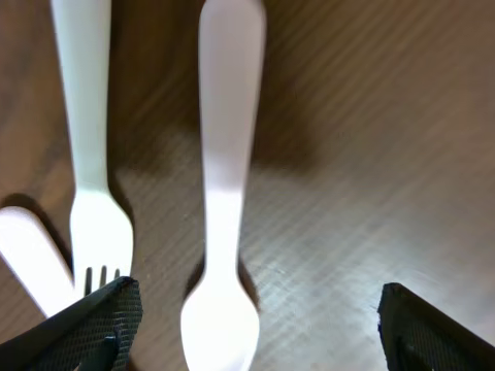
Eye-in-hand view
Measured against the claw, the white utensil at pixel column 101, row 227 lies left.
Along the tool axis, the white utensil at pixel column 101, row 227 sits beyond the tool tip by 1.8 inches.
